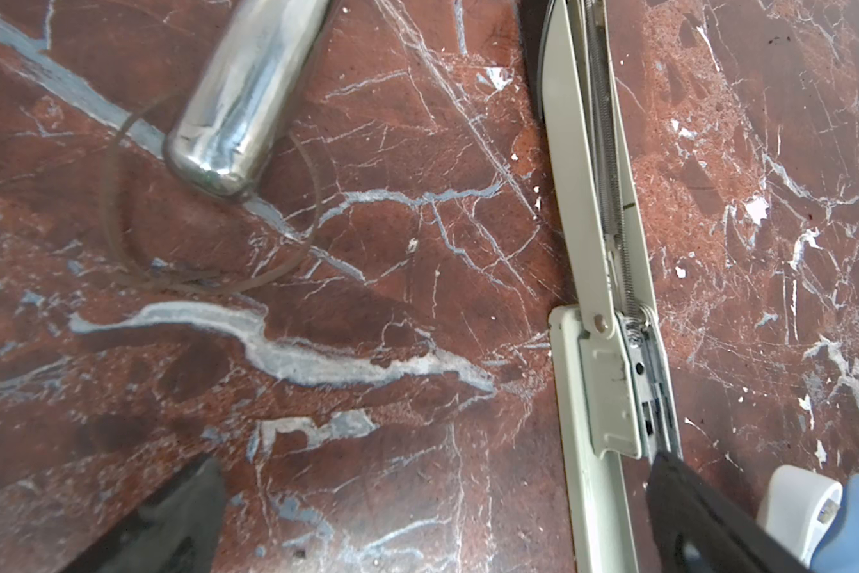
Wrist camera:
Aiming the tool tip at the metal trowel seen at (228, 129) without moving forward requires 51 millimeters to the left and 61 millimeters up.
The axial distance from the jaws to the metal trowel seen at (228, 129) is 48 millimeters.
